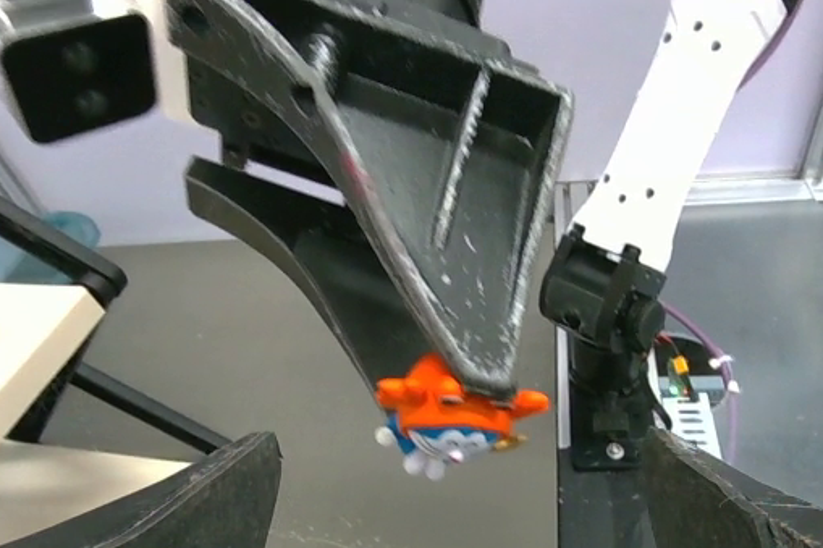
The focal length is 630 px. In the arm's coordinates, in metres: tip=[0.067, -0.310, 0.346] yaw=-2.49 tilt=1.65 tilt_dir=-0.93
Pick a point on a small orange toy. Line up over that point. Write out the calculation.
Small orange toy: at (442, 425)
Spot straight below the gripper: (456, 447)
Offset right in the image ≈ -0.003 m
Offset up in the image ≈ 0.004 m
Image right, in the arm's axes = (cos(yaw), sin(yaw)) = (cos(-2.49), sin(-2.49)) = (-0.795, -0.606)
Image up, in the arm's axes = (-sin(yaw), cos(yaw)) = (0.606, -0.795)
Move = offset right × image right + offset up × image up = -0.003 × (-0.795, -0.606) + 0.004 × (0.606, -0.795) = (0.005, -0.001) m
New position = tip + move = (0.067, -0.310) + (0.005, -0.001) = (0.072, -0.311) m
Distance to move = √(0.005² + (-0.001)²) = 0.005 m
Already lined up (within 0.02 m)? 0.005 < 0.02, so yes
